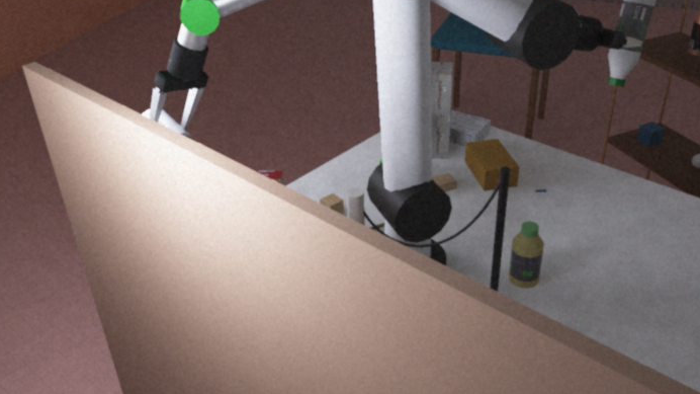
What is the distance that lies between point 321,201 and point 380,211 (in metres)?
0.260

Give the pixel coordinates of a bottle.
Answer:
[633,28]

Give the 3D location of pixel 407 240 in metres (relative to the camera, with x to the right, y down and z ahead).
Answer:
(0.097, 0.074, 1.225)

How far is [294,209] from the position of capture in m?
0.745

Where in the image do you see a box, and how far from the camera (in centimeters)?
(441, 107), 160.5 centimeters

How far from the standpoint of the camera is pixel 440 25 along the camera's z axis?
2.866 meters

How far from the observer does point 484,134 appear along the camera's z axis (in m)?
1.738

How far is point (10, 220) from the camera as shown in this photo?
2.641 metres

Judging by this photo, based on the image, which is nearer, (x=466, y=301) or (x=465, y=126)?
(x=466, y=301)

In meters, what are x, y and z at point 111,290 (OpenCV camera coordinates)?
(-0.408, 0.159, 1.244)

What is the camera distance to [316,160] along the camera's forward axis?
2919 millimetres

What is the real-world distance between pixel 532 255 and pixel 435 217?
18.6cm

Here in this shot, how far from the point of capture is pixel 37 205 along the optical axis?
2.719m

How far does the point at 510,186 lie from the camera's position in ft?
5.129

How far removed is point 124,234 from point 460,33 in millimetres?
1969

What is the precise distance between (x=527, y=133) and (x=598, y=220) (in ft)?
4.509

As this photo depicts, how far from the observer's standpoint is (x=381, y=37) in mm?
1064
